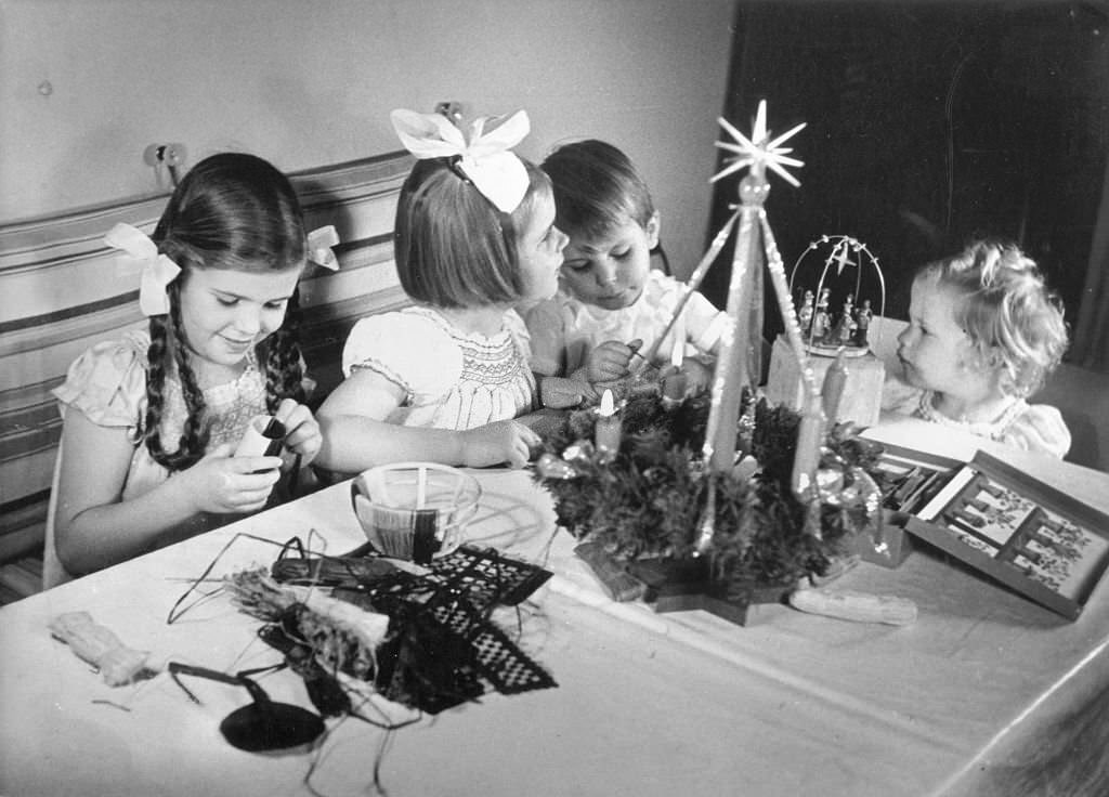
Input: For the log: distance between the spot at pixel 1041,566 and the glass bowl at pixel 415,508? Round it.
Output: About 0.7 m apart.
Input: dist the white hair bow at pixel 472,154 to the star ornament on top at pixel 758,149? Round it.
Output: About 0.5 m.
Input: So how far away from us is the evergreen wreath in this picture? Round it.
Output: Maybe 1.6 m.
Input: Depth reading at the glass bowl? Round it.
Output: Roughly 1.7 m from the viewpoint.
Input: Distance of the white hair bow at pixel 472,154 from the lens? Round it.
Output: Roughly 2.0 m.
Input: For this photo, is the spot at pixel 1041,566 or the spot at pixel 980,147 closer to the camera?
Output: The spot at pixel 1041,566, by the look of it.
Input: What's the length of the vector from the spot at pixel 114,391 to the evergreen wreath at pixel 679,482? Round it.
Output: It's about 0.6 m.
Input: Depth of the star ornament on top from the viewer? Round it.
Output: It's 1.6 m away.
